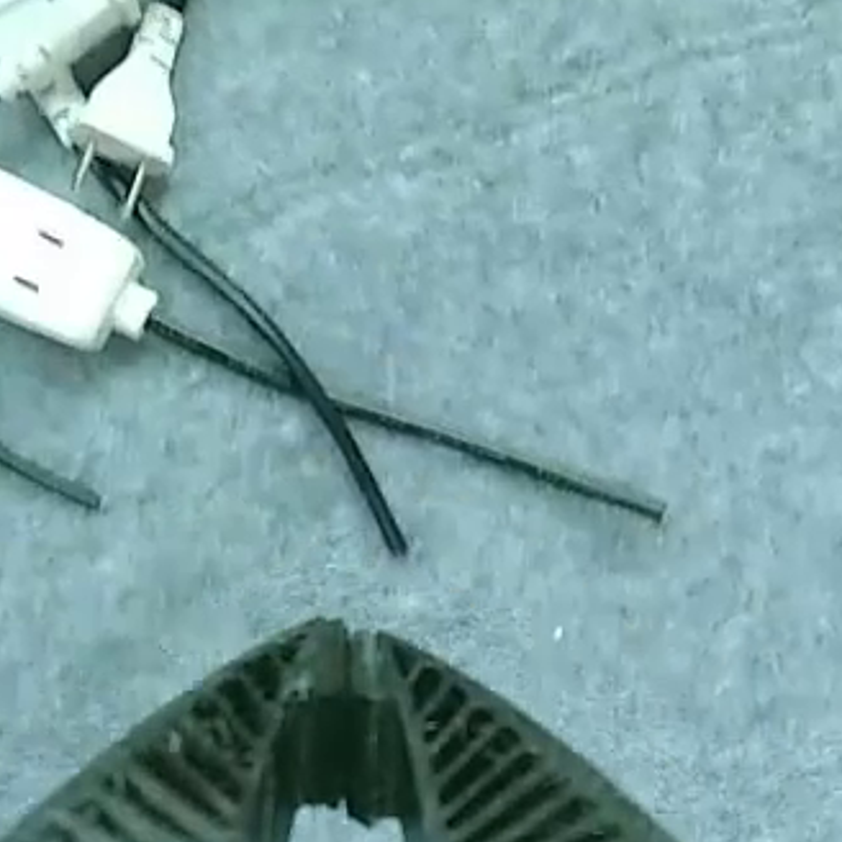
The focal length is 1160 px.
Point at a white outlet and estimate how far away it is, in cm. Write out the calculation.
Location: (19, 255)
Endpoints: (2, 316), (59, 198)
Apparent size = sqrt((59 - 2)**2 + (316 - 198)**2) = 131 px
Actual size ~ 3.0 cm
Depth = focal length * actual size / apparent size = 1160 * 3.0 / 131 = 26.6 cm
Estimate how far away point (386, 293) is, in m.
0.283
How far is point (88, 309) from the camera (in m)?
0.263
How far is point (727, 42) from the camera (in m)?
0.288
